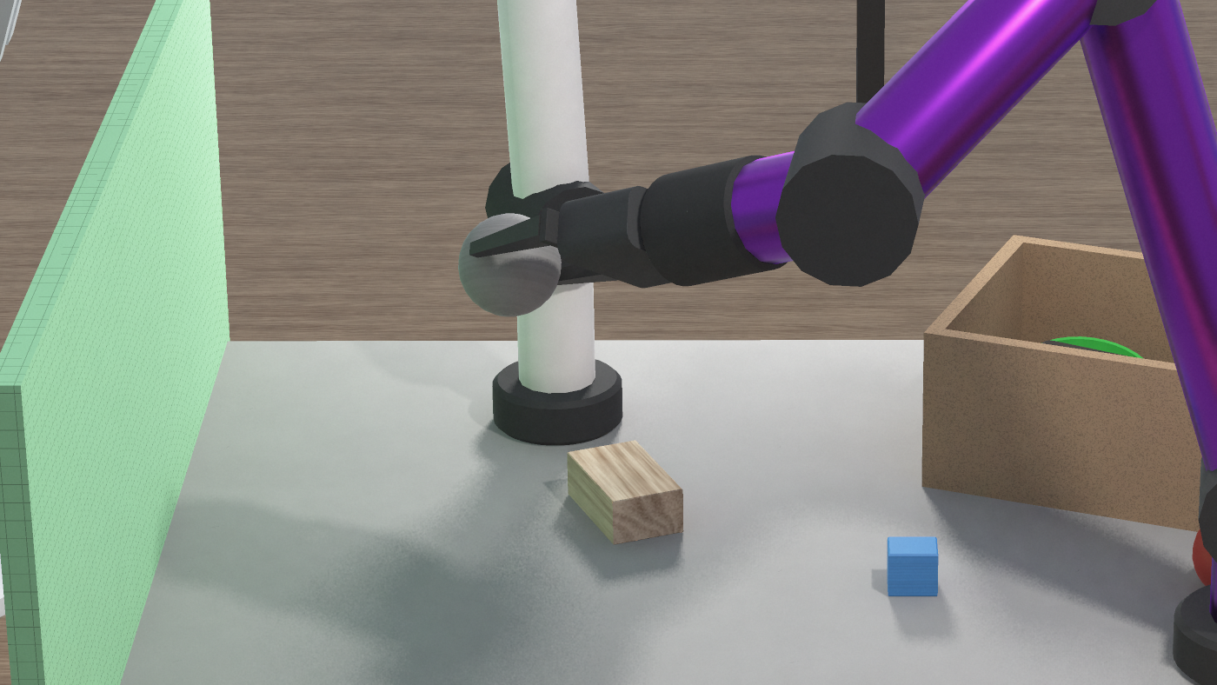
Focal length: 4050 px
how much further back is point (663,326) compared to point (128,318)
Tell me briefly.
by 9.1 ft
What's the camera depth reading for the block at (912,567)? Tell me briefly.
Roughly 9.0 ft from the viewpoint.
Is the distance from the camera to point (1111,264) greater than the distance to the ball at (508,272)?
yes
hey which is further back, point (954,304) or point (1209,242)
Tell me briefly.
Point (954,304), I'd say.
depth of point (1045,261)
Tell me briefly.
About 9.9 ft.
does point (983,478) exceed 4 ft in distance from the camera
yes
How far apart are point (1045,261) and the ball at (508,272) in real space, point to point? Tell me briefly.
They're about 1.9 ft apart.
